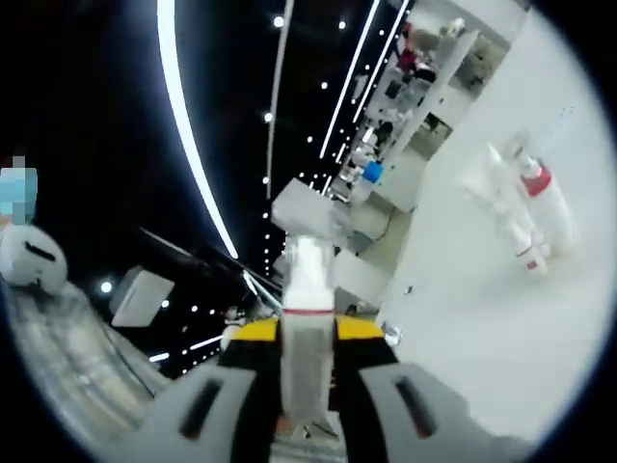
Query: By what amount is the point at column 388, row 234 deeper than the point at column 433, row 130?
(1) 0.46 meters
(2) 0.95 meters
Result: (2) 0.95 meters
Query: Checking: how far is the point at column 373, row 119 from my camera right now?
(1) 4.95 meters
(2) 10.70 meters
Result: (1) 4.95 meters
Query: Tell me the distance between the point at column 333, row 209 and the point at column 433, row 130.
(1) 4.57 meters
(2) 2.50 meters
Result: (2) 2.50 meters
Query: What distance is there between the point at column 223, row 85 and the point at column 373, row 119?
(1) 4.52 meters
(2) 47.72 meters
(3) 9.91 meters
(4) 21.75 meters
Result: (1) 4.52 meters
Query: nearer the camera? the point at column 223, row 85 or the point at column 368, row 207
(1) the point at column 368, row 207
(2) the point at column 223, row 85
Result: (2) the point at column 223, row 85
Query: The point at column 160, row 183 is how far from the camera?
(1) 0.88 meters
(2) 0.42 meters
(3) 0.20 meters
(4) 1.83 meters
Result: (4) 1.83 meters
